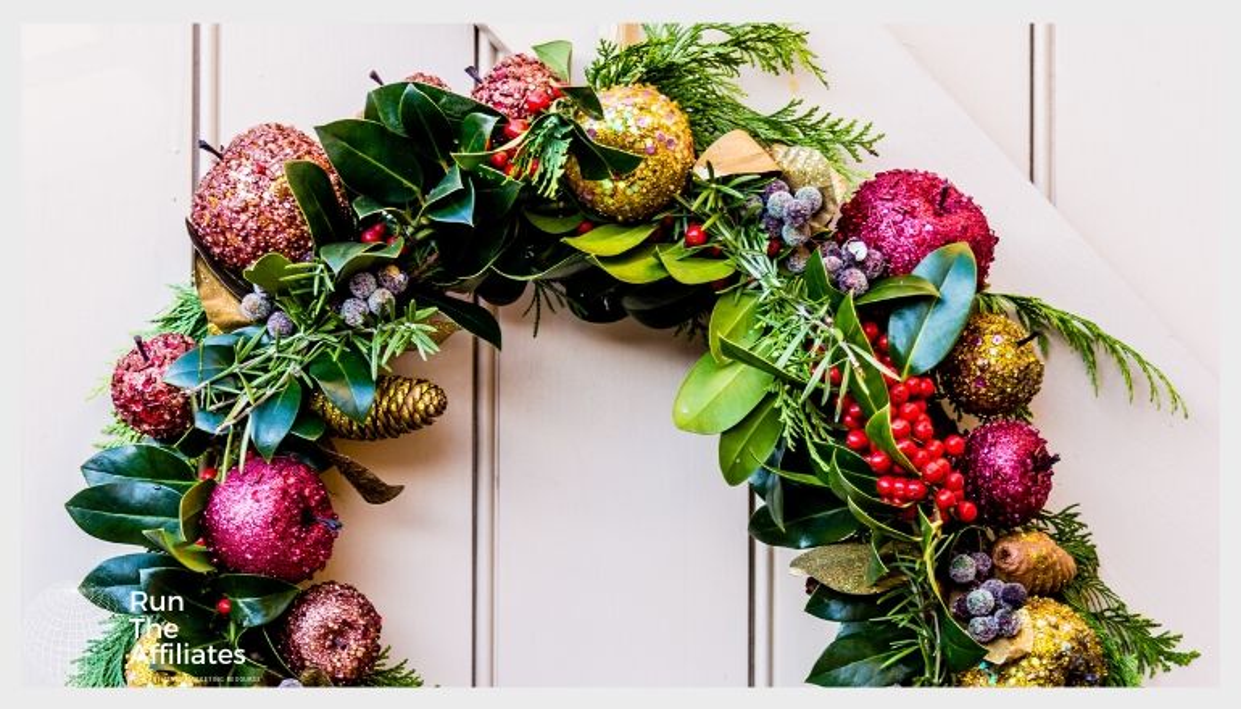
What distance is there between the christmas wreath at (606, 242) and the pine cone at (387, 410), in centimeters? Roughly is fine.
13cm
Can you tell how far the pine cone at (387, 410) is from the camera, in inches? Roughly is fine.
31in
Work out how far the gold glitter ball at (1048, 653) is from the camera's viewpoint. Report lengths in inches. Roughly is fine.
30in
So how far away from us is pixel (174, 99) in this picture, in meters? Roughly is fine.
0.84m
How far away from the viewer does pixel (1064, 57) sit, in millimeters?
888mm
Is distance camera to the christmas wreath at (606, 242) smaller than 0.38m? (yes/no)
No
